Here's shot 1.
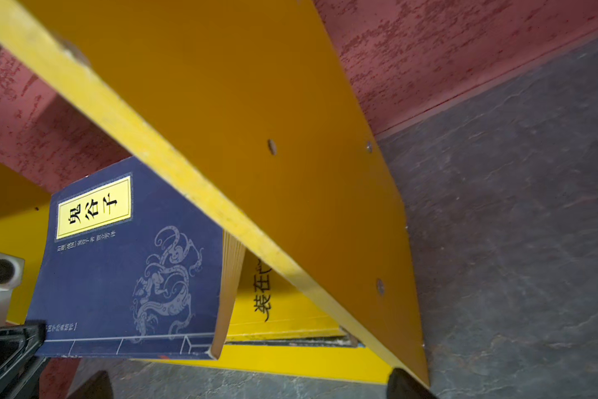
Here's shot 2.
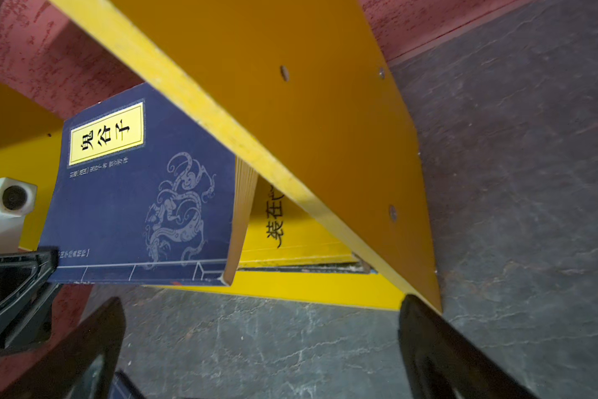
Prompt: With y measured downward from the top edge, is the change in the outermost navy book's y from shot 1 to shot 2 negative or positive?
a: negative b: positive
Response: a: negative

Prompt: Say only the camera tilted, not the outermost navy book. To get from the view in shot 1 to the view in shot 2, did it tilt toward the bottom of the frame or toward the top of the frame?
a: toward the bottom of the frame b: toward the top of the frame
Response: a: toward the bottom of the frame

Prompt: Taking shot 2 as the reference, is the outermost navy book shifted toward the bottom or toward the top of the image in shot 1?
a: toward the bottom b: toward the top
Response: a: toward the bottom

